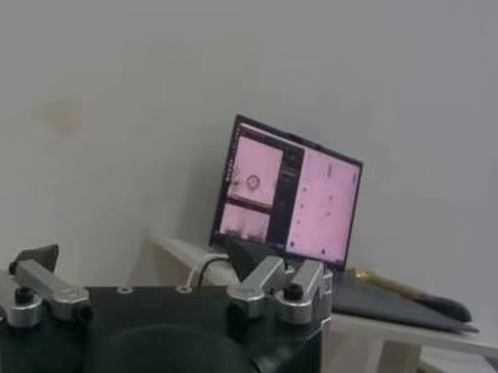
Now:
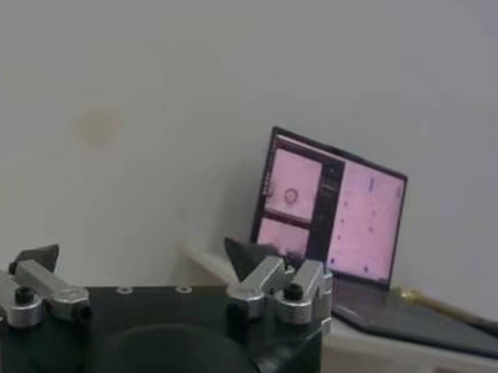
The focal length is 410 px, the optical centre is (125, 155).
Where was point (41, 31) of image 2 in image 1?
[6, 17]
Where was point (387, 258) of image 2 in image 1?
[343, 240]
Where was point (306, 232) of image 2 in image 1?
[267, 217]
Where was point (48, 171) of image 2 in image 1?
[14, 158]
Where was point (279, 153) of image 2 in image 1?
[241, 140]
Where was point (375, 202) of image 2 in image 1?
[333, 188]
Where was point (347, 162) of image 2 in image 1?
[306, 150]
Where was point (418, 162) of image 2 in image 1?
[373, 150]
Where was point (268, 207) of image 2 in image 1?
[231, 193]
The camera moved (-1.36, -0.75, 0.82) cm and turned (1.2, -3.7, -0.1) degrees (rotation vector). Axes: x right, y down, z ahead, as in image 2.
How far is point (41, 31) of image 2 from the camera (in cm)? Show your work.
Same point in image 1: (6, 17)
Lens distortion: small
With the camera's turn undone = (6, 17) rotated by (-1.2, 3.7, 0.1) degrees = (35, 28)
Disparity in x = 35 - 41 = -6 px, too small to triangulate
Estimated depth ≈ 71.5 cm
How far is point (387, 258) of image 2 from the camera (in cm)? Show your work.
Same point in image 1: (343, 240)
Lens distortion: small
With the camera's turn undone = (343, 240) rotated by (-1.2, 3.7, 0.1) degrees = (379, 253)
Disparity in x = 379 - 387 = -8 px, too small to triangulate
Estimated depth ≈ 84.2 cm
